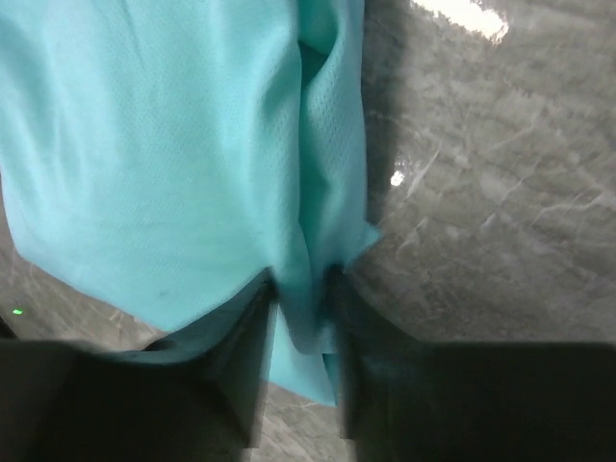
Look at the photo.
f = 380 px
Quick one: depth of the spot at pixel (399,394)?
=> About 3.9 centimeters.
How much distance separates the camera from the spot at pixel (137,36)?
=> About 13.3 centimeters.
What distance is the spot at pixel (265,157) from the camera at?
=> About 11.5 centimeters.
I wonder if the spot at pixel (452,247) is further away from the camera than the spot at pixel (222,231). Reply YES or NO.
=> NO.
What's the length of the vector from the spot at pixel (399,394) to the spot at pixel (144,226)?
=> About 15.4 centimeters.
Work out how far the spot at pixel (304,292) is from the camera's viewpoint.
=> About 13.1 centimeters.
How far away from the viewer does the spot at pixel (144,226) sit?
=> About 16.7 centimeters.
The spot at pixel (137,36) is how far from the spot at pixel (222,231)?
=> About 7.6 centimeters.
